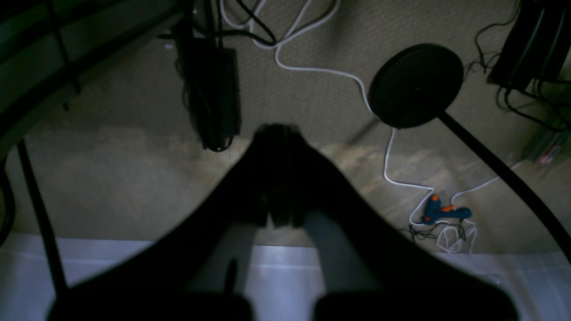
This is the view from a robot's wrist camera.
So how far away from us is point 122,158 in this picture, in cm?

46.1 centimetres.

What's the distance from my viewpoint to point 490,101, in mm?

434 millimetres.

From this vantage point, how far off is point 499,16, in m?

0.341 metres.

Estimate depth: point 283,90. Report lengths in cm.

39.5 centimetres.

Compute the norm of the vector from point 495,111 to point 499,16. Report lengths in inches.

7.0 inches.

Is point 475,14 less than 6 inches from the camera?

No.

